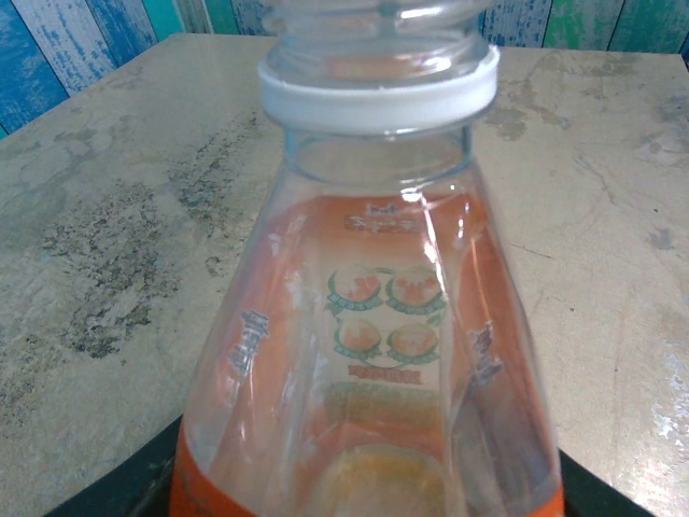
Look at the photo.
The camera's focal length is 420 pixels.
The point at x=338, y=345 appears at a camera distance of 227 mm.
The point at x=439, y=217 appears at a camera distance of 312 mm.
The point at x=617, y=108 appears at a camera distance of 405 mm.
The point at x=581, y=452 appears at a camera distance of 195 mm.
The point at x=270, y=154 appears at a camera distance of 399 mm.
